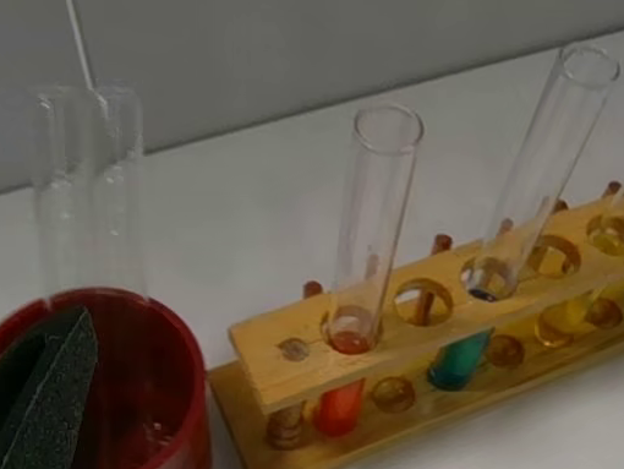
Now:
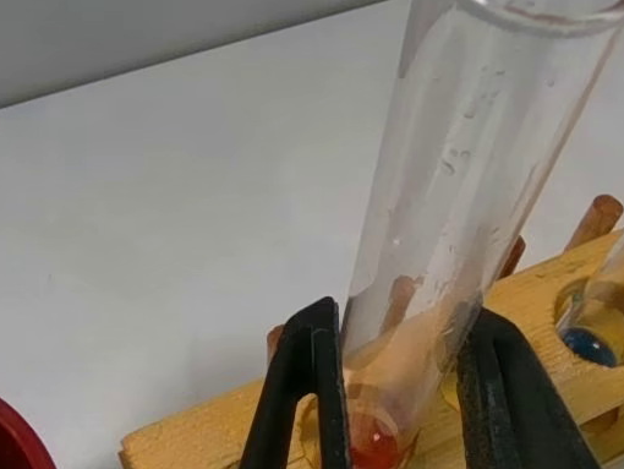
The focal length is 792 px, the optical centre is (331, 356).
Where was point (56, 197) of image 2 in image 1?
[182, 224]
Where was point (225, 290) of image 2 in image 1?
[291, 284]
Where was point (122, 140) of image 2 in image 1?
[224, 189]
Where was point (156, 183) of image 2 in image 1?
[246, 216]
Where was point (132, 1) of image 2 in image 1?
[234, 100]
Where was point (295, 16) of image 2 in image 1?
[340, 110]
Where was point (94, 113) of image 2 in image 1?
[206, 171]
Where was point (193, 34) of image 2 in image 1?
[271, 121]
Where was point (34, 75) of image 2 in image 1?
[167, 146]
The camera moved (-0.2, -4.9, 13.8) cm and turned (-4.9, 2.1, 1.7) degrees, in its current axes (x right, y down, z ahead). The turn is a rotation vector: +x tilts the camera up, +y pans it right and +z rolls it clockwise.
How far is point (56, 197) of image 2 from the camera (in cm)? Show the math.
Same point in image 1: (182, 224)
Lens distortion: small
Without the rotation = (182, 224) rotated by (4.9, -2.1, -1.7) degrees = (144, 157)
Disparity in x = 144 - 56 = 88 px
Pixels from centre = 144 - 331 = -187 px
Depth = (focal length · move right - pixels from centre · move ahead) / disparity = (792 · (-0.2) - (-187) · 13.8) / 88 = (-158.4 - (-2580.6)) / 88 = 2422.2 / 88 = 27.5 cm
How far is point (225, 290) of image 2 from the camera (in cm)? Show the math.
Same point in image 1: (291, 284)
Lens distortion: small
Without the rotation = (291, 284) rotated by (4.9, -2.1, -1.7) degrees = (258, 216)
Disparity in y = 216 - 290 = -74 px
Pixels from centre = 216 - 356 = -140 px
Depth = (focal length · move down - pixels from centre · move ahead) / disparity = (792 · (-4.9) - (-140) · 13.8) / (-74) = (-3880.8 - (-1932)) / (-74) = -1948.8 / (-74) = 26.3 cm
